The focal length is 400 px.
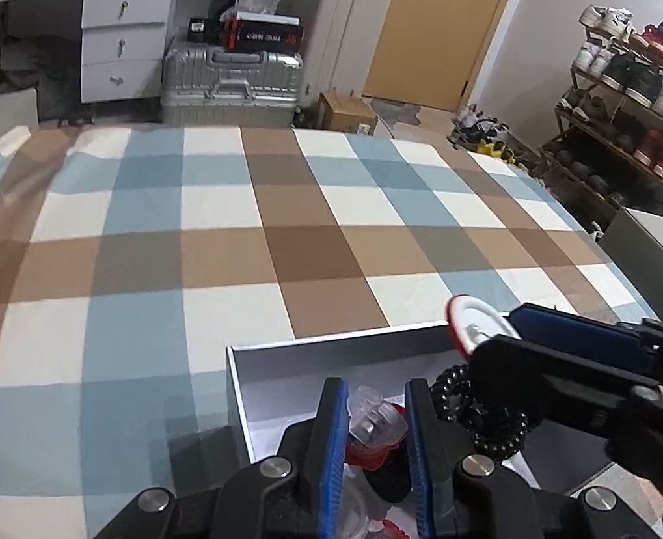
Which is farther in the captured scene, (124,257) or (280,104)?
(280,104)

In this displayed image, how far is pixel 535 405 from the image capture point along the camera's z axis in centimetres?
8.9

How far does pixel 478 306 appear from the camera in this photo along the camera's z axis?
13.3cm

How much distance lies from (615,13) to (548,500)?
180.5cm

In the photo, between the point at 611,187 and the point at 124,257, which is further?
the point at 611,187

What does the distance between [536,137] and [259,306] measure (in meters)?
2.14

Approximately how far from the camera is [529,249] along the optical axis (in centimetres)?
37.6

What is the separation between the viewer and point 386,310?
0.27 m

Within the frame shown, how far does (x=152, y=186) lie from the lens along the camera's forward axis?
322mm

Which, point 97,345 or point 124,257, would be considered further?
point 124,257

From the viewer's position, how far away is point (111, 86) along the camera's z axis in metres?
1.26

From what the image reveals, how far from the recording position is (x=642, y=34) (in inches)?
39.14

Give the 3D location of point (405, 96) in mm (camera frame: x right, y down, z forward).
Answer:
(416, -1027, 2190)

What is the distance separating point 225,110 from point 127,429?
1.25 metres

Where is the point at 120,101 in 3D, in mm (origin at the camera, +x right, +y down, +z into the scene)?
(-856, -675, 1346)

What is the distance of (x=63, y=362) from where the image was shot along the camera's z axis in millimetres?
184

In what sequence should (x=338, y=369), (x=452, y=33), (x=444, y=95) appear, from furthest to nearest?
(x=444, y=95), (x=452, y=33), (x=338, y=369)

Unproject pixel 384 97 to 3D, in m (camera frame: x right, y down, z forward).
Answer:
(0.284, -0.996, 2.162)

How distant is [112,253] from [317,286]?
0.15m

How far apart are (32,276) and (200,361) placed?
14.4 centimetres

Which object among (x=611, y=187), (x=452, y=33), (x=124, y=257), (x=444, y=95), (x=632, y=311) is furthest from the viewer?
(x=444, y=95)

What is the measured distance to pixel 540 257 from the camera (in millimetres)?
371

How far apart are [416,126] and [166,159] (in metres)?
1.77
